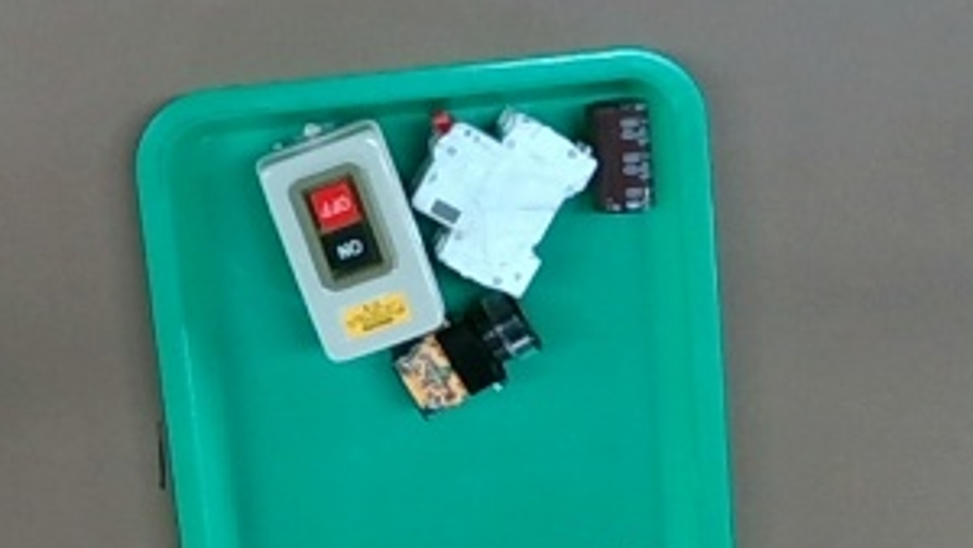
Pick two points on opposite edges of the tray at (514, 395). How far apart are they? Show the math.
Actual span ~ 26.5 cm
Edges: (170, 431), (721, 374)
Apparent span = sqrt((721 - 170)**2 + (431 - 374)**2) = 554 px
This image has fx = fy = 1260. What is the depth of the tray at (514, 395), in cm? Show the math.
Distance = focal length * actual span / apparent span = 1260 * 26.5 / 554 = 60.3 cm
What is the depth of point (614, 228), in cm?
60.6
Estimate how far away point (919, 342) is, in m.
0.619
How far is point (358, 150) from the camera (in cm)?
55.7
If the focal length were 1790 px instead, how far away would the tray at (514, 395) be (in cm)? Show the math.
Distance = focal length * actual span / apparent span = 1790 * 26.5 / 554 = 85.6 cm
